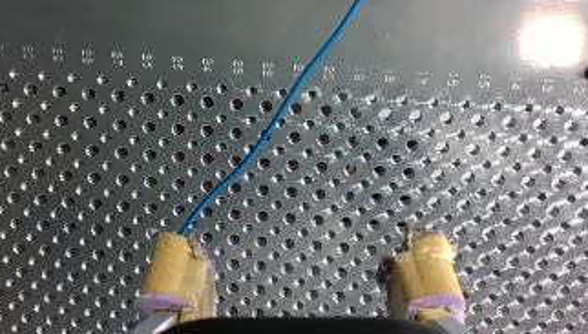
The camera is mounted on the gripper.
How far from the camera would you say the spot at (550,219) is in cm? 38.1
From the camera, how far is the spot at (53,152) in cm? 38.7
Which of the spot at (472,95) and the spot at (307,307) is at the greater distance from the camera? spot at (307,307)
please estimate depth for the spot at (534,229)
In cm, please. 38.4
Taking 78 centimetres as the threshold, is the spot at (585,125) beyond it from the camera? Reply YES or NO. NO.
What is the depth value of the spot at (271,291) in cm? 41.1
